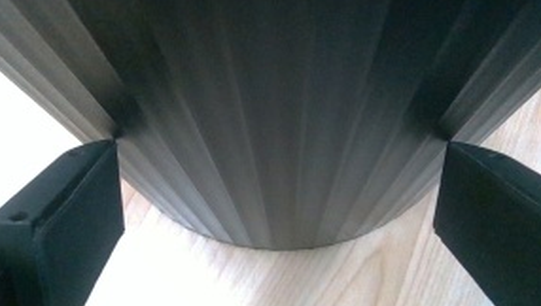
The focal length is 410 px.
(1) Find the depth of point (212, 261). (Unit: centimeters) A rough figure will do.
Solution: 19 centimeters
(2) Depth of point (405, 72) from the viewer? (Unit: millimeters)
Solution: 69 millimeters
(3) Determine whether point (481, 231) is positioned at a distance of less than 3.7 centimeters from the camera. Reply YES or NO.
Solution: NO
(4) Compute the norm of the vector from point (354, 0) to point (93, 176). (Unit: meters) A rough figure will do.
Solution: 0.06 meters
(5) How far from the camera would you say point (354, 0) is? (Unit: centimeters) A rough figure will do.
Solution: 5 centimeters
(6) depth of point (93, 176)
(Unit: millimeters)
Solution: 82 millimeters
